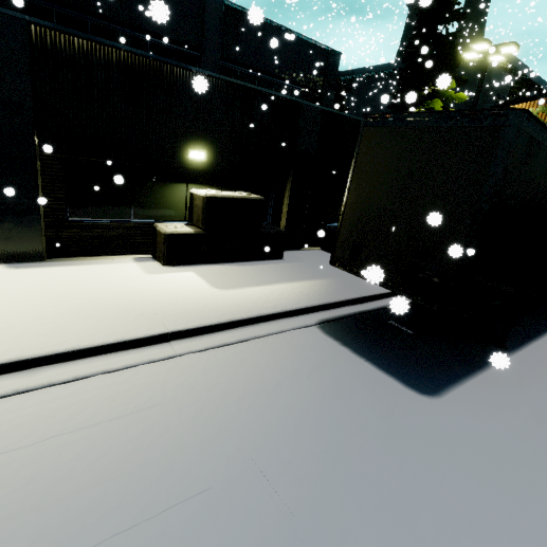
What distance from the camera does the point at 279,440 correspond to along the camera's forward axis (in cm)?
411

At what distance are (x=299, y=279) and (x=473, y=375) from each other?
4.67 metres

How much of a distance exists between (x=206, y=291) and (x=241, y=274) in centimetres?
163

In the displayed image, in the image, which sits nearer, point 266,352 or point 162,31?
point 266,352

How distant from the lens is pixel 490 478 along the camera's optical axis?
3.92 m

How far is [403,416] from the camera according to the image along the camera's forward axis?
481 cm

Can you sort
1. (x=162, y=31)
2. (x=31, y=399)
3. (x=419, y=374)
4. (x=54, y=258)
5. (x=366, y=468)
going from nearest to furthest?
(x=366, y=468)
(x=31, y=399)
(x=419, y=374)
(x=54, y=258)
(x=162, y=31)

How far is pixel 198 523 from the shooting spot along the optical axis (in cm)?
309

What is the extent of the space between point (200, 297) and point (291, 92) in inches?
670

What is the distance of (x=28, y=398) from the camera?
430 cm

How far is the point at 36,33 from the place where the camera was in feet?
23.0

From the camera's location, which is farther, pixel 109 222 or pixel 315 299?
pixel 109 222

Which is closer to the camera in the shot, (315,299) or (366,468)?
(366,468)

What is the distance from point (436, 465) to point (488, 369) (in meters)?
3.26

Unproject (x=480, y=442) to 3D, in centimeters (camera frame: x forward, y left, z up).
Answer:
(449, -279, -228)

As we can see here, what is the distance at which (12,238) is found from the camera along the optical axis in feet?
25.3

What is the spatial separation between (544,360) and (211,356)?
7.00m

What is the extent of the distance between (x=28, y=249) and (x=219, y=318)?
200 inches

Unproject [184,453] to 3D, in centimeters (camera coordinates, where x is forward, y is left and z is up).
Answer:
(378, 98, -199)

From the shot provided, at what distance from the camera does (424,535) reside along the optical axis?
10.5 ft

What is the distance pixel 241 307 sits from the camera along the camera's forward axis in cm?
708

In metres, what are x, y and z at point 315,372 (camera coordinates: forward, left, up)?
(5.58, -0.70, -1.64)

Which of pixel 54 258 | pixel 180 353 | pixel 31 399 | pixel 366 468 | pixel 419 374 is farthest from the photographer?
pixel 54 258
